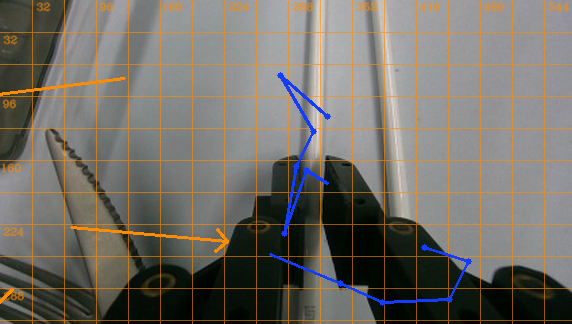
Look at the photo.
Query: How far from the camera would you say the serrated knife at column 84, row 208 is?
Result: 8.9 centimeters.
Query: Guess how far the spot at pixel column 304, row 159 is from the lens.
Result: 11.2 centimeters.
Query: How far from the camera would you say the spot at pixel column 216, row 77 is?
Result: 11.4 centimeters.
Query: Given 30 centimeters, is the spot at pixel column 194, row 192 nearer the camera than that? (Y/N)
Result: Y.
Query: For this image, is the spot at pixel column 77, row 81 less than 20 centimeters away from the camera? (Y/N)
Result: Y.
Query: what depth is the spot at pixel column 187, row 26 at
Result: 11.4 centimeters.
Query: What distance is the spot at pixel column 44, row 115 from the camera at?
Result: 11.0 centimeters.
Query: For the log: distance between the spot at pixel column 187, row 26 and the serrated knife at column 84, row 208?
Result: 7.6 centimeters.
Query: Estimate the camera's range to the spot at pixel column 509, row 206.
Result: 11.9 centimeters.
